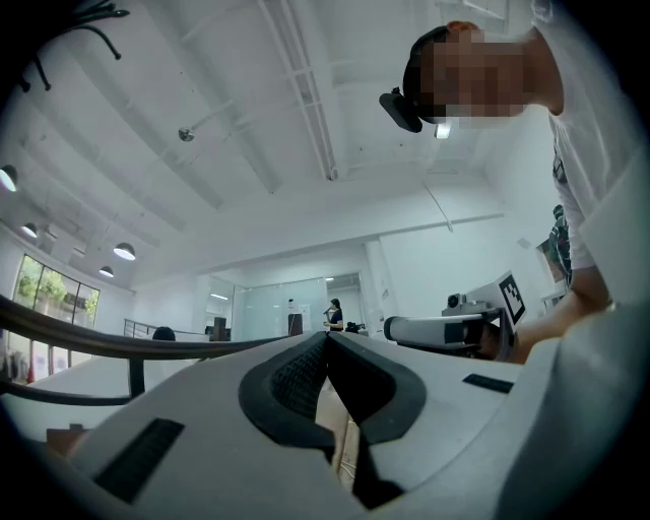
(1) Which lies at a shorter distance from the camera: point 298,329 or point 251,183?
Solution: point 298,329
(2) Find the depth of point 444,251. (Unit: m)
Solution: 1.97 m
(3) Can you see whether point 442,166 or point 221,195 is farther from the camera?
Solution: point 221,195
